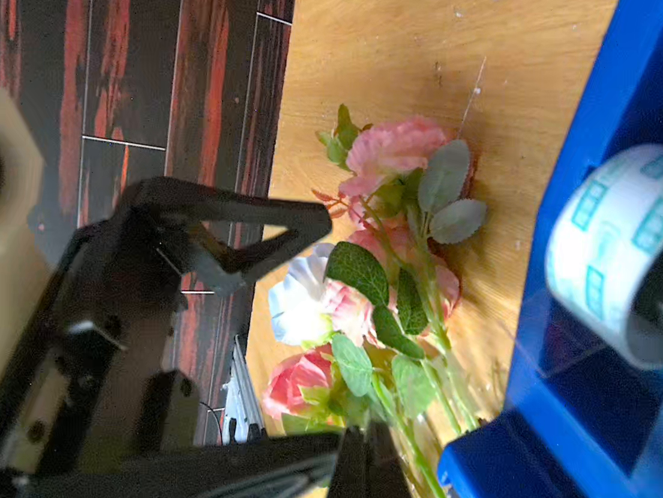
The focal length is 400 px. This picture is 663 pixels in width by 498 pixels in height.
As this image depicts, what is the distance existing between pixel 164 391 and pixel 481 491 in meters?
0.113

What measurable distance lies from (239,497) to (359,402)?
0.196 m

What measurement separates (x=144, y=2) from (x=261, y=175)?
299mm

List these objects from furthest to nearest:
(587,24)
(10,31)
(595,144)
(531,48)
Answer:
(10,31) → (531,48) → (587,24) → (595,144)

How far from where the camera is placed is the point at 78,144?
2.064 feet

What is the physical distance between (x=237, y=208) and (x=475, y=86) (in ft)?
0.455

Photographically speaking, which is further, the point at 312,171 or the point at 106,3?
the point at 106,3

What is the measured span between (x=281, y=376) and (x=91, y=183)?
492 millimetres

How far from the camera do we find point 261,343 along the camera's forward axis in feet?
2.103

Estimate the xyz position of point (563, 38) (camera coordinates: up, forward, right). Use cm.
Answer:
(8.4, 16.0, 9.9)

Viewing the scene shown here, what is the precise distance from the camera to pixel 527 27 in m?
0.177

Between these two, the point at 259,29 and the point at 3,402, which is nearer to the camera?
the point at 3,402

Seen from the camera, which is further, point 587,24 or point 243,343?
point 243,343

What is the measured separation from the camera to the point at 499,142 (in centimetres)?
19.1

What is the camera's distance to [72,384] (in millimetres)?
135

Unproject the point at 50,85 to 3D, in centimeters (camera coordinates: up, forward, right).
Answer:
(22.1, 59.1, -40.3)

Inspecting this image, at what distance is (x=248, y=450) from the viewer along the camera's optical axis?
0.119m

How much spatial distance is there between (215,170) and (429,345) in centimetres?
58.3

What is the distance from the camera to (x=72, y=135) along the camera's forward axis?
623mm

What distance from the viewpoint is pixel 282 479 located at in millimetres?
117

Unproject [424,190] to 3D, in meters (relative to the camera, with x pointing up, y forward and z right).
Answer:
(0.030, 0.212, 0.051)

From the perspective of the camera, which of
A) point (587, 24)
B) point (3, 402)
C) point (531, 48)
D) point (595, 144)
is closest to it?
point (595, 144)

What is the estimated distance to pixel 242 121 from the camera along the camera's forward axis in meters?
0.699
